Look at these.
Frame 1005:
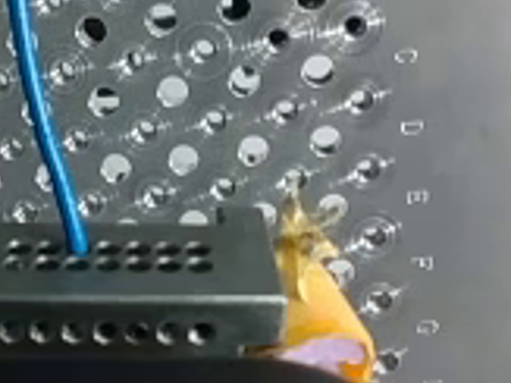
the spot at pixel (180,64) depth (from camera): 0.264 m
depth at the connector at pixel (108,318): 0.114 m
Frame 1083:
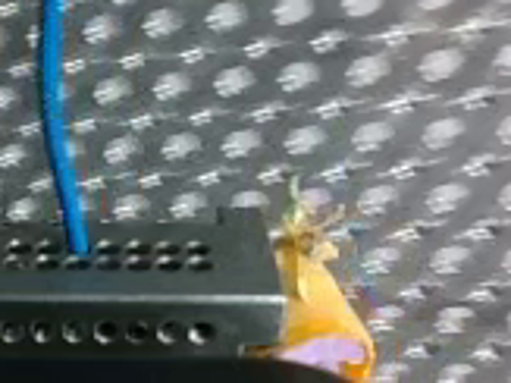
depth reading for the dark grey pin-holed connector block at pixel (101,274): 0.118 m
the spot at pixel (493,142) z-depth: 0.289 m
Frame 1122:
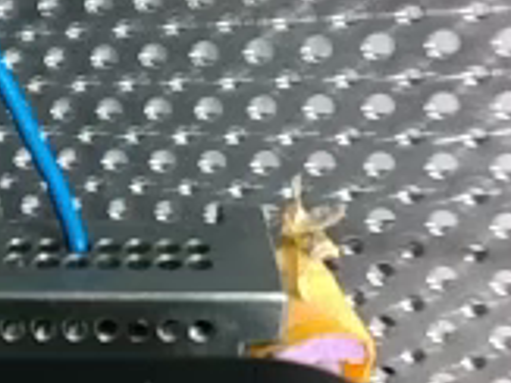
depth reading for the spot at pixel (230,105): 0.343 m
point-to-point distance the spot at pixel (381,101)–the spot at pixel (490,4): 0.045 m
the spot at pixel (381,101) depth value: 0.328 m
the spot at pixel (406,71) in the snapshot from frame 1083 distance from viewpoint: 0.287 m
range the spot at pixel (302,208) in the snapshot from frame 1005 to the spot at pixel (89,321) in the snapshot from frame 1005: 0.166 m
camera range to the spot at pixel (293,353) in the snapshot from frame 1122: 0.118 m
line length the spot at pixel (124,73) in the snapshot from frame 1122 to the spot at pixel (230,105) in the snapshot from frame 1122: 0.043 m
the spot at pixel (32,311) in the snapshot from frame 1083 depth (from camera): 0.114 m
